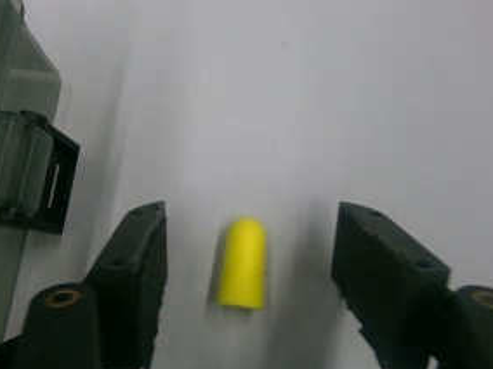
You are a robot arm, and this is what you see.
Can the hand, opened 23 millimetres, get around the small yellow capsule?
yes

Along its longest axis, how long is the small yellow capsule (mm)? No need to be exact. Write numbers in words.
twenty-four millimetres

